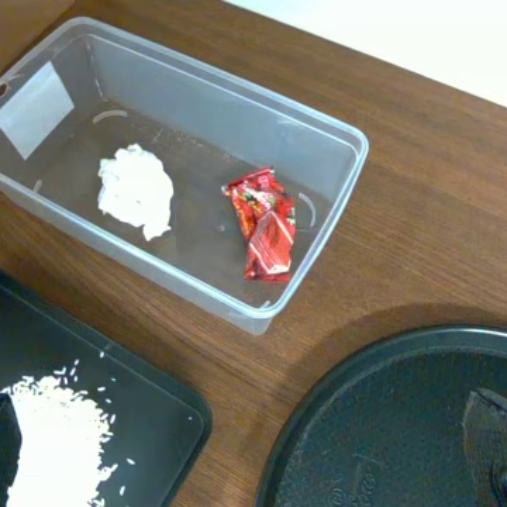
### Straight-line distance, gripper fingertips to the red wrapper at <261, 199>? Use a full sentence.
The gap between the jaw tips and the red wrapper at <261, 199> is about 344mm.

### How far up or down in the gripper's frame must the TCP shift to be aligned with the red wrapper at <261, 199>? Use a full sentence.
The up/down move of the end effector in its own frame that lines it up with the red wrapper at <261, 199> is 70mm down.

